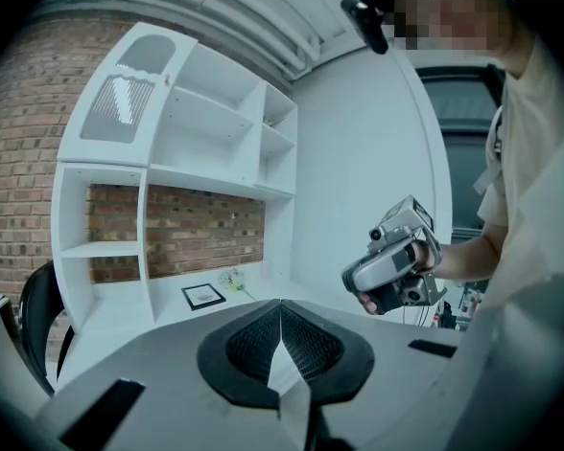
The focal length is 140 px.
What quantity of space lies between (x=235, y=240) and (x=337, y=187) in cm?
78.3

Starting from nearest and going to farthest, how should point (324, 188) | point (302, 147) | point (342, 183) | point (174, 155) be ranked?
point (174, 155)
point (342, 183)
point (324, 188)
point (302, 147)

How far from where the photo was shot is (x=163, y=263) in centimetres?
57.5

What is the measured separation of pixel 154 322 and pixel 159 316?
0.04 m

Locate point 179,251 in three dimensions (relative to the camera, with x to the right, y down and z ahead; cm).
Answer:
(-52.3, 13.0, 63.8)

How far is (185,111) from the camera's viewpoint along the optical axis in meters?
0.45

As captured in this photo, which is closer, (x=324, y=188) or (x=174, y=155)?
(x=174, y=155)

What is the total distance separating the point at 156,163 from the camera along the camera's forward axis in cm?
48.5

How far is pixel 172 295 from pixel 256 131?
0.84 meters

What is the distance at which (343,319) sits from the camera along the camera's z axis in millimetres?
70

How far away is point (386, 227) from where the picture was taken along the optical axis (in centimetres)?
20.2

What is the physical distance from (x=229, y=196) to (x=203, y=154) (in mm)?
287

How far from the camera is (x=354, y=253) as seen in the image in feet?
2.91

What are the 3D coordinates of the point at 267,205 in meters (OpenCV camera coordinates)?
(-0.100, -0.137, 0.967)

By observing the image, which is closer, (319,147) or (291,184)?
(291,184)

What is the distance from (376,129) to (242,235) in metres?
1.14

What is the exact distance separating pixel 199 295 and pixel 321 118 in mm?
1484

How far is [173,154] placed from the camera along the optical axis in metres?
0.53

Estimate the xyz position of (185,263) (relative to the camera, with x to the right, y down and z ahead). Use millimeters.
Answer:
(-509, 201, 660)

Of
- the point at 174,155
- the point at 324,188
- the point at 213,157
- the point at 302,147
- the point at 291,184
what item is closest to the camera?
the point at 174,155

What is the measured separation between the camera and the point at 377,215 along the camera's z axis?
0.80 m

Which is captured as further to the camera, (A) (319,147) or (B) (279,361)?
(A) (319,147)

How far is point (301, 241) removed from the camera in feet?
3.81
